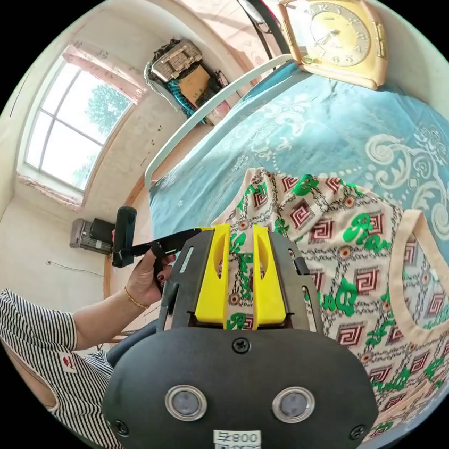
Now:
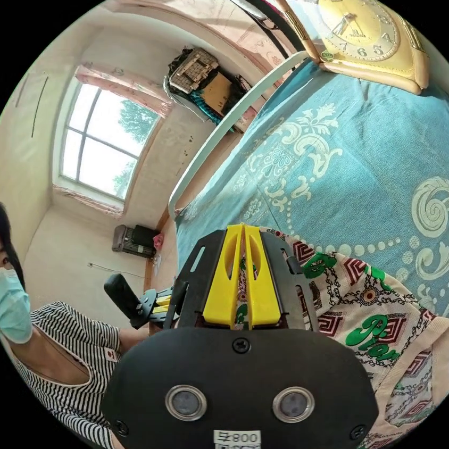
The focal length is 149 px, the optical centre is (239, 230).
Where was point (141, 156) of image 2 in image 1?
[106, 143]
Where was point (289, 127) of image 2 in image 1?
[271, 107]
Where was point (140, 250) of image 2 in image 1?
[98, 245]
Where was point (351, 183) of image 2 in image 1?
[321, 138]
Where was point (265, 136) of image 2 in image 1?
[249, 113]
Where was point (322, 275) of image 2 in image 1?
[309, 193]
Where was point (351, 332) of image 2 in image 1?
[345, 232]
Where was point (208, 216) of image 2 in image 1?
[190, 179]
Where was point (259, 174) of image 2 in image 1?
[245, 138]
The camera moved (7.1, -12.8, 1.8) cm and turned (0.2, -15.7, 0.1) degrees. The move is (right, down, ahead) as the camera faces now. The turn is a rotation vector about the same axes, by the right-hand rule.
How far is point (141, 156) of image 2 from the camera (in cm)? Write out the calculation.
Same point in image 1: (106, 143)
Lens distortion: too large to triangulate
Depth ≈ 227.5 cm
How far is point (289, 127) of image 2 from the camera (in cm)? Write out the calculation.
Same point in image 1: (271, 107)
Lens distortion: too large to triangulate
Depth ≈ 31.7 cm
